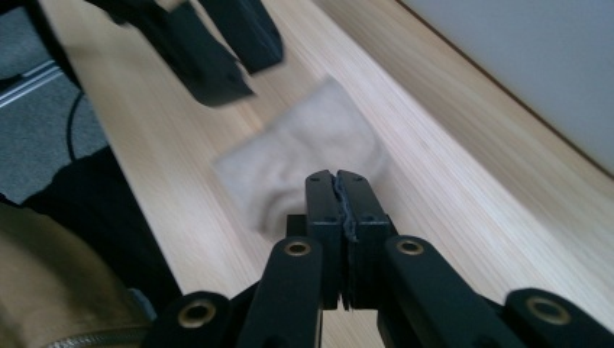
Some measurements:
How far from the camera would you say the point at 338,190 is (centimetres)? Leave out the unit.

8.2

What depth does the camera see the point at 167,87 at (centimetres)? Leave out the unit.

22.0

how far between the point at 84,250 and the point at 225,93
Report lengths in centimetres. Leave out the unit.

20.2

